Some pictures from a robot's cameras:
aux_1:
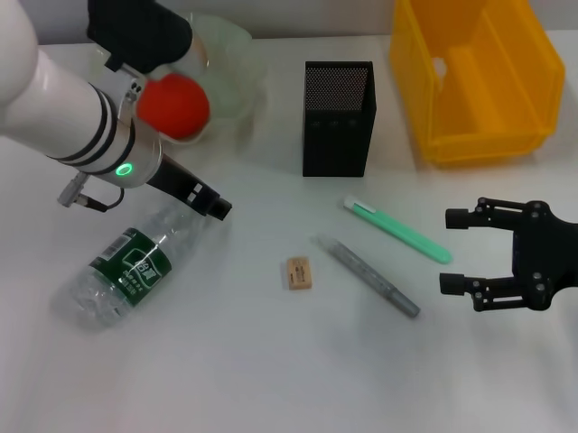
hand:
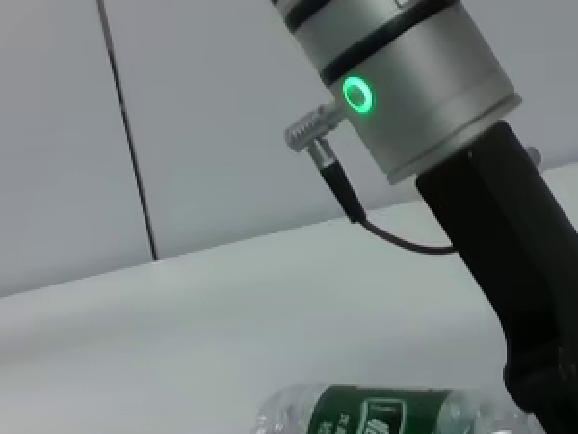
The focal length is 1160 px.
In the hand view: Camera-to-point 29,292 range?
89.2cm or so.

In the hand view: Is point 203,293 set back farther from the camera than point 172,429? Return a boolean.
true

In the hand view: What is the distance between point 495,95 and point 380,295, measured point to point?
roughly 39.0cm

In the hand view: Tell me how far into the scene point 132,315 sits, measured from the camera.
80.6cm from the camera.

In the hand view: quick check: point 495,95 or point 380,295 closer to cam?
The nearer one is point 495,95.

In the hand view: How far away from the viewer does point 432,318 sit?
Somewhere near 70.8cm.

